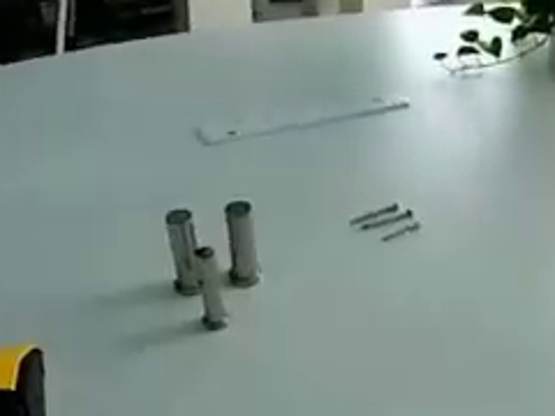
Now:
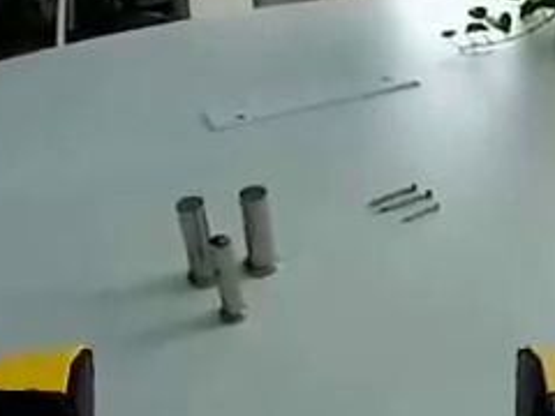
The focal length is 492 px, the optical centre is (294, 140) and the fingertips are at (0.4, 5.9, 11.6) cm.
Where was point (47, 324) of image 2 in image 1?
[33, 326]
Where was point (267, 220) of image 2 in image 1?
[250, 234]
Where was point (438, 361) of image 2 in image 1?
[413, 373]
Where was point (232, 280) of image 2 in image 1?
[214, 290]
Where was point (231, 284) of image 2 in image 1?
[213, 293]
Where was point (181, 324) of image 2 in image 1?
[166, 330]
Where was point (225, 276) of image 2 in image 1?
[208, 285]
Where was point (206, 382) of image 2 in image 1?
[189, 385]
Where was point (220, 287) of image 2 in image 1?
[204, 296]
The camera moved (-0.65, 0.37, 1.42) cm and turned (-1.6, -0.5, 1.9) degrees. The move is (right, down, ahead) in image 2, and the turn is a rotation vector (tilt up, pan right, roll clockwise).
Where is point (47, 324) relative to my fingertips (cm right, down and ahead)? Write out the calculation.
Match in image 1: (33, 326)
Lens distortion: too large to triangulate
Depth by eye ≈ 29.6 cm
Right of the camera ≈ -17.4 cm
Down from the camera ≈ 12.9 cm
From the fingertips = (right, down, depth) - fingertips = (-17.4, 12.9, 29.6) - (0.4, 5.9, 11.6) = (-17.8, 7.0, 18.0) cm
Between the fingers? no
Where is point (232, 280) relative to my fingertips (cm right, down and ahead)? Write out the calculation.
Match in image 1: (214, 290)
Lens distortion: small
Corrected for the turn = (214, 290) rotated by (1.6, 0.5, -1.9) degrees = (224, 277)
Disparity in x = 224 - 232 = -8 px, too small to triangulate
Depth by eye ≈ 29.3 cm
Right of the camera ≈ -3.8 cm
Down from the camera ≈ 8.6 cm
From the fingertips = (right, down, depth) - fingertips = (-3.8, 8.6, 29.3) - (0.4, 5.9, 11.6) = (-4.2, 2.7, 17.7) cm
Between the fingers? no
